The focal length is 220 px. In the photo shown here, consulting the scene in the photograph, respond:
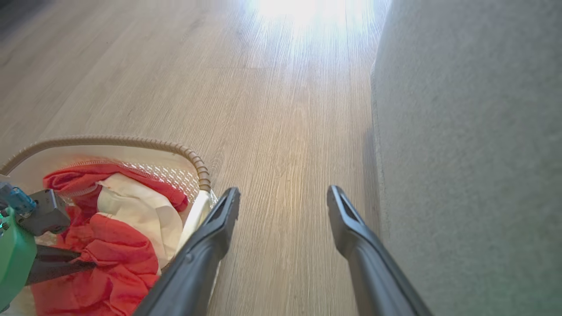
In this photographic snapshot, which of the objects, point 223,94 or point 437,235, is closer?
point 437,235

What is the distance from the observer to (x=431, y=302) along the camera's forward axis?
0.125 meters

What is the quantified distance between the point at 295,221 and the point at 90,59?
864 millimetres

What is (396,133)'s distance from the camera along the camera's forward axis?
0.214 metres

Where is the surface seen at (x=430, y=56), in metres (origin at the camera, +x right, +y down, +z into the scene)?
(0.111, -0.075, 0.159)

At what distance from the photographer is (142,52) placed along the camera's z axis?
683mm

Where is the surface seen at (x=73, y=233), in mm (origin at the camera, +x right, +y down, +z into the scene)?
(-279, 102, 285)

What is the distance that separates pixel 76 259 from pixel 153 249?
8.3cm

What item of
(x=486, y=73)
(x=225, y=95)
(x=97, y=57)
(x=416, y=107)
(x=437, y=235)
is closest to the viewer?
(x=486, y=73)

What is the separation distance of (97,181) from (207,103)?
28.7cm

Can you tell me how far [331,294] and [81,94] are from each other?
0.801 metres

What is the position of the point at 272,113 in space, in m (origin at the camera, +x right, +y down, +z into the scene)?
(-0.016, -0.098, 0.478)

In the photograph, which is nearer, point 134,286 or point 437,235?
point 437,235

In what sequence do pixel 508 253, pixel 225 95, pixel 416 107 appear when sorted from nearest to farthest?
pixel 508 253 → pixel 416 107 → pixel 225 95

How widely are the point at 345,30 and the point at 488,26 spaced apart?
0.595 m

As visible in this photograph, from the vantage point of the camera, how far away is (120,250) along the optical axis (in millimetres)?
262

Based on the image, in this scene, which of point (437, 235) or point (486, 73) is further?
point (437, 235)

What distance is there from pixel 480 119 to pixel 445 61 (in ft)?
0.185

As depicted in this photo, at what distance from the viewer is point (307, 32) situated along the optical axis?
0.628 m

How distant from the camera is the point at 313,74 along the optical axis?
53.0cm

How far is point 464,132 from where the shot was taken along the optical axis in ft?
0.377

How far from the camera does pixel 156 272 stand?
0.274 m

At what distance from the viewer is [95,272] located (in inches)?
10.05
